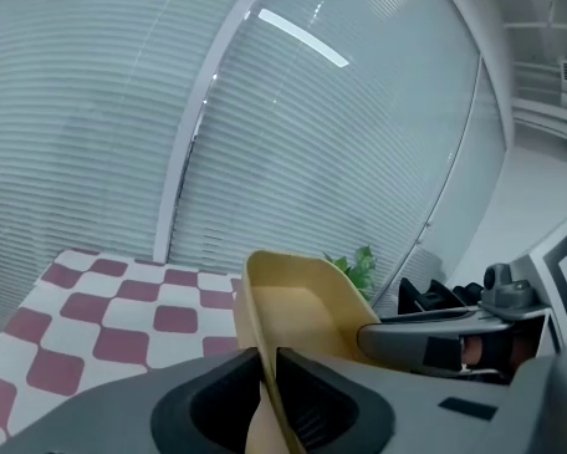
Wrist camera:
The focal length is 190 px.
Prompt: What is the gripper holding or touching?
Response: a yellow tray-like container

Prompt: how much further back is the container @ 297,301 compared to the spot at pixel 396,377
Answer in meters. Format: JSON
Response: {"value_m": 0.111}

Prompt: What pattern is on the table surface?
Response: a checkered pattern

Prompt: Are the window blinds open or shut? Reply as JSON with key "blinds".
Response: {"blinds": "shut"}

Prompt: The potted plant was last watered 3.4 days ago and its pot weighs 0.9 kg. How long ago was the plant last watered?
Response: The plant was last watered 3.4 days ago.

Prompt: how far between the spot at pixel 294,214 and the spot at pixel 197,315
Answer in meters. Format: JSON
Response: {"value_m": 0.387}

Prompt: If you measured straight from the container @ 297,301 to the spot at pixel 418,178 with a ruler, what would you get (meters)? Format: JSON
Response: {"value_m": 0.859}

